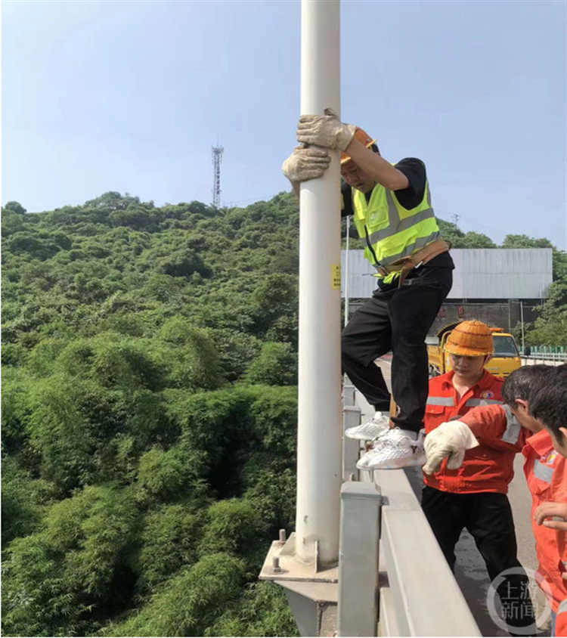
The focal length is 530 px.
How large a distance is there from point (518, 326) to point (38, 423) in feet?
106

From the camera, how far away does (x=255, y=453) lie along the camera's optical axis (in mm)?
12328

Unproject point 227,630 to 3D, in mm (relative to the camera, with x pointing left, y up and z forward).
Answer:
(853, -4773, 8094)

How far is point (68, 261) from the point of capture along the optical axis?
28453 millimetres

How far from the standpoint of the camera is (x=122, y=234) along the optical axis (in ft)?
125

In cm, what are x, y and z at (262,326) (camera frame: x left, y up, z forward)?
(77, -29, 1956)

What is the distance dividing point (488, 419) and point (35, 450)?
12.0 metres

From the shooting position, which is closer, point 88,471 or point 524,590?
point 524,590

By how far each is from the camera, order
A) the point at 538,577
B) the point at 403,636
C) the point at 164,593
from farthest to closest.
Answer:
the point at 164,593 → the point at 538,577 → the point at 403,636

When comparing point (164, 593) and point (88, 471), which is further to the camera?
point (88, 471)

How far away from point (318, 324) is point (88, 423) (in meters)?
11.3

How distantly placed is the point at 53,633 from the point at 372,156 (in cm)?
925

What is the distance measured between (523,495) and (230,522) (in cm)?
599

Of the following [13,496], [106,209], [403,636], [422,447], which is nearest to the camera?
[403,636]

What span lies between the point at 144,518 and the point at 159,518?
364 millimetres

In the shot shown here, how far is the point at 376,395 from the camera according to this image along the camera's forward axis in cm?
259

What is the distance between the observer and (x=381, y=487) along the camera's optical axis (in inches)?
73.4

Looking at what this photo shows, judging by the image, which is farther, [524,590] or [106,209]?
[106,209]

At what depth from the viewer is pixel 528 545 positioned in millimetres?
4117

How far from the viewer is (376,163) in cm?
212

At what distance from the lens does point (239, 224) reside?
4291 centimetres

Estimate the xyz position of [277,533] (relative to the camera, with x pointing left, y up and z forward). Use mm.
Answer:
(127, -4234, 10422)

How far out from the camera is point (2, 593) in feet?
27.6
